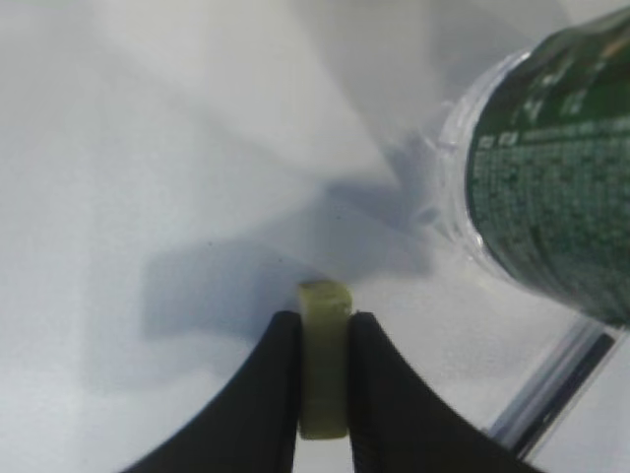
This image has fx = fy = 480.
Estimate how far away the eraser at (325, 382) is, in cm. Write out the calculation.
Physical size ≈ 3.7 cm
Edge pixels: (325, 280), (325, 439)
Size in the image = 439 − 280 = 159 px
Distance = focal length × physical size / size in the image = 480 × 3.7 / 159 = 11.2 cm
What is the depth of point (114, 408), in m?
0.127
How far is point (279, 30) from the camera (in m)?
0.122
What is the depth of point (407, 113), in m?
0.128
